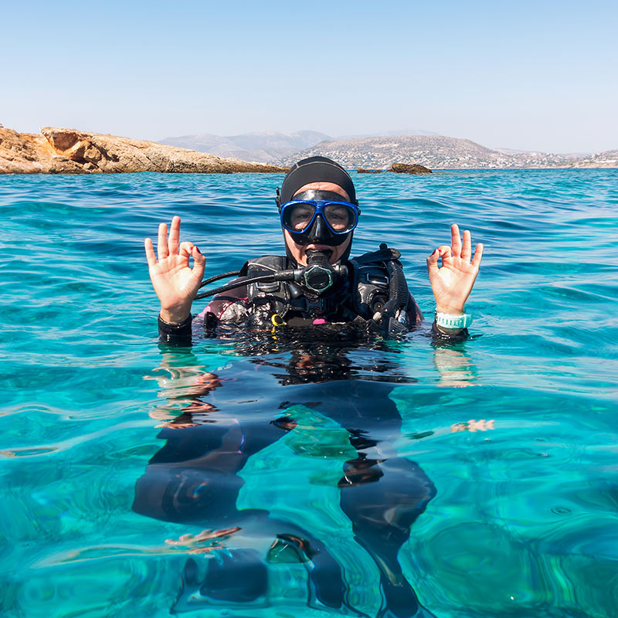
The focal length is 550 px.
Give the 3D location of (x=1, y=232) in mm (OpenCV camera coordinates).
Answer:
(-4635, -1149, 8328)

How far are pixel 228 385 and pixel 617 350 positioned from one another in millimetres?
2813

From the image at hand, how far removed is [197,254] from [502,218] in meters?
9.57

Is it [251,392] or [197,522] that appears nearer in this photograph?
[197,522]

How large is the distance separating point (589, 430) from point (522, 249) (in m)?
6.10

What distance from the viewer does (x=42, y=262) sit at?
6.54 metres

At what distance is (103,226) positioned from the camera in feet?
30.3

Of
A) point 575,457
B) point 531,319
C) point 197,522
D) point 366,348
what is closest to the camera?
point 197,522

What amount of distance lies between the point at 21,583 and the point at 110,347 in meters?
2.51

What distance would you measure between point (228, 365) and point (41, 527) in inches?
56.9

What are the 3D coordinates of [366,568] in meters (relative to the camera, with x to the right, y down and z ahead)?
(0.17, 0.75, 1.58)

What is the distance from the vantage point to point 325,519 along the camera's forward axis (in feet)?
5.85

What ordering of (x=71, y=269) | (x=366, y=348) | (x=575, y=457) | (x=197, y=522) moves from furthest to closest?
(x=71, y=269) → (x=366, y=348) → (x=575, y=457) → (x=197, y=522)

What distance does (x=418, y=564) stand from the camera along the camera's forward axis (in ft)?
5.26

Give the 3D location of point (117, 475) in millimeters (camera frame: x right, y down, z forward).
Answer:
(-721, 625, 2072)

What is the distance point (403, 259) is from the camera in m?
7.29

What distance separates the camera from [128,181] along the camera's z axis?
22922mm

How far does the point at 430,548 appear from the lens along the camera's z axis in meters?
1.66

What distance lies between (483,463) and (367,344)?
4.52ft

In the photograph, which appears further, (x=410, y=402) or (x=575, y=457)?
(x=410, y=402)

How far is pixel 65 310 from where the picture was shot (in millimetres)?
4844

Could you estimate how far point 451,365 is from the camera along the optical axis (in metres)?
3.19

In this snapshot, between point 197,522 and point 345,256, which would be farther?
point 345,256
